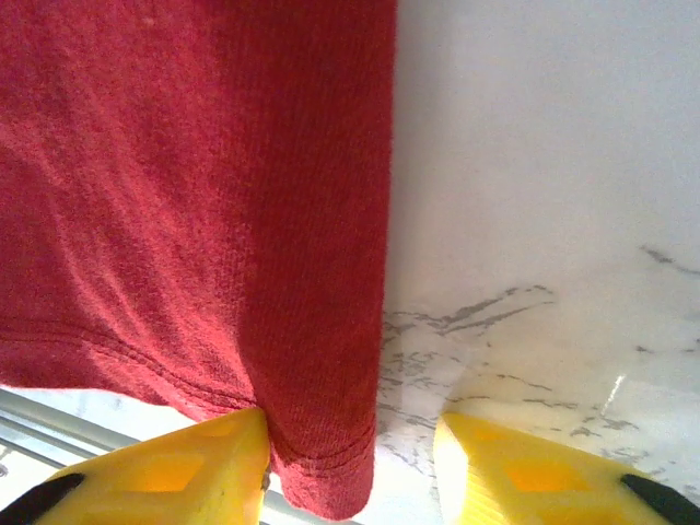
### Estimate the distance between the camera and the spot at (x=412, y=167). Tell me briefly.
That's 62 mm.

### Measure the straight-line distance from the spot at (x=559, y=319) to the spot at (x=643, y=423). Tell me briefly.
That's roughly 25 mm.

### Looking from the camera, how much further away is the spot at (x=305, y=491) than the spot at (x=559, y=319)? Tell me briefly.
29 mm farther.

